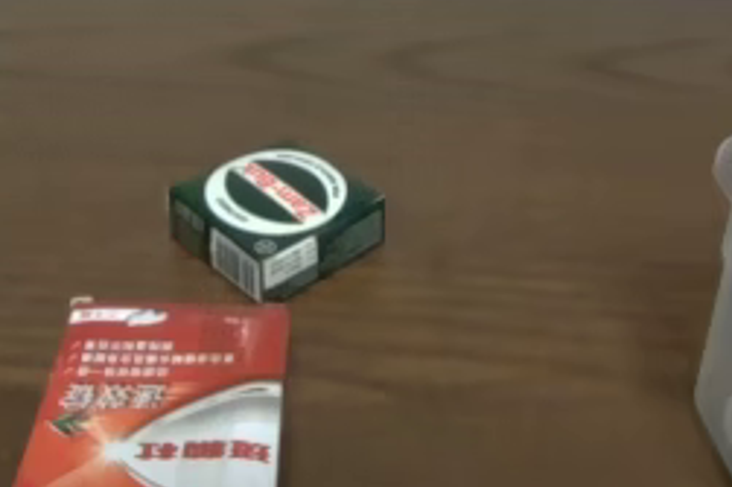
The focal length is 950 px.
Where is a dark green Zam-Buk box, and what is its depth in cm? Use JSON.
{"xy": [278, 217], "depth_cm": 36.3}
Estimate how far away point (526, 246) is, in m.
0.399
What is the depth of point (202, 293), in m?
0.364
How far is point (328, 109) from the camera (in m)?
0.486
